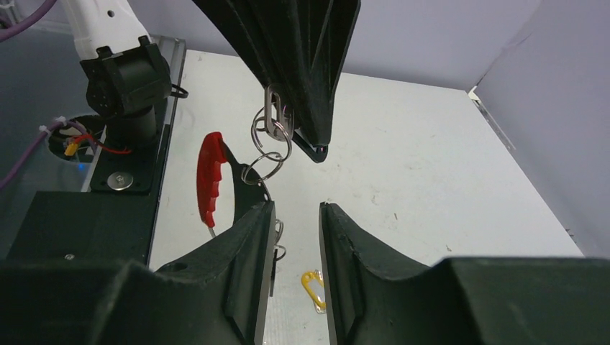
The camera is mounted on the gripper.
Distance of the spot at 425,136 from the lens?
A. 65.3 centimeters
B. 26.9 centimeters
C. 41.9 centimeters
A
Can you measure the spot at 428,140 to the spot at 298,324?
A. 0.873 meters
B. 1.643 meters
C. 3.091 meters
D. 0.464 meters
D
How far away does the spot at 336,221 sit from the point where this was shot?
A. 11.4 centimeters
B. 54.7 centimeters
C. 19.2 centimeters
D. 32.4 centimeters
A
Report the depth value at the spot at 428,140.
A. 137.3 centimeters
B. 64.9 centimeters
B
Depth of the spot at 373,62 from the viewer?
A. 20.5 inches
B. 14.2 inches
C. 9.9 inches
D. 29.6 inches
D
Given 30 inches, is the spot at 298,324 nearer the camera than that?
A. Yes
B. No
A
